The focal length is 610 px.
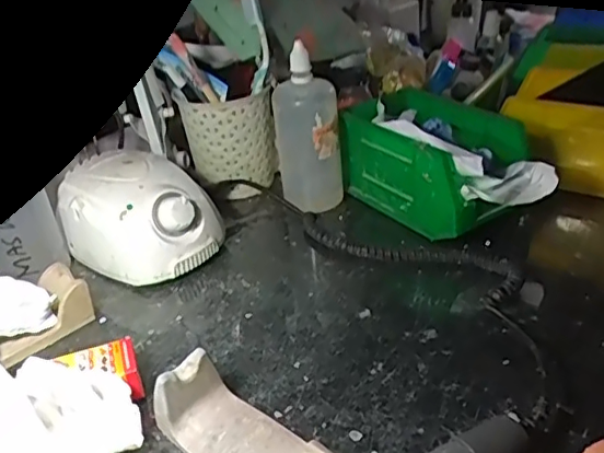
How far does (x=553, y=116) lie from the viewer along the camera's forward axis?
1.886ft

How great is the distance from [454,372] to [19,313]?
318 mm

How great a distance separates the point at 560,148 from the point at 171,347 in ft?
1.385

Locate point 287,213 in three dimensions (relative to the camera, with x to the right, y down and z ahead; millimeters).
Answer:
(-15, -12, 608)

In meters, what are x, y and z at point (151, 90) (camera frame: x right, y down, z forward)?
(-0.146, -0.132, 0.595)

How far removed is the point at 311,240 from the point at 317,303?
0.093 m

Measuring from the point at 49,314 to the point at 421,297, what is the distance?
28.8 centimetres

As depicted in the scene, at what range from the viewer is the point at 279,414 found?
15.29 inches

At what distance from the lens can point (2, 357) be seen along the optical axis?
0.456m

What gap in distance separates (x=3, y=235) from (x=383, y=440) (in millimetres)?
347

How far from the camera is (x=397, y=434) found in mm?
369

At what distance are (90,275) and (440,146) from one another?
1.072 feet

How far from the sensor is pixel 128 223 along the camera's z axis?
506 millimetres

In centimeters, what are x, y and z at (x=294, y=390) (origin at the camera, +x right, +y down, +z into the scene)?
(-0.5, 10.9, 40.8)

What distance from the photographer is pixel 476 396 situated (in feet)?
1.267

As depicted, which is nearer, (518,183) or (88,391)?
(88,391)

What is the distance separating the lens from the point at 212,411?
15.04 inches

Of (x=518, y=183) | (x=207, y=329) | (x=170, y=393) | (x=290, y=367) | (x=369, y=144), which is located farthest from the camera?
(x=369, y=144)

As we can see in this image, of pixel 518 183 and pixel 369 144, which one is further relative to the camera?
pixel 369 144

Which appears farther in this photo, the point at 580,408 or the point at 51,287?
the point at 51,287

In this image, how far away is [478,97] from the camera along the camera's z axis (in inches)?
28.76

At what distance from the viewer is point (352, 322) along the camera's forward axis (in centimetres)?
46.0

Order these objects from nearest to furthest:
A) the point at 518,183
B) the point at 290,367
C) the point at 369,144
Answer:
the point at 290,367 < the point at 518,183 < the point at 369,144
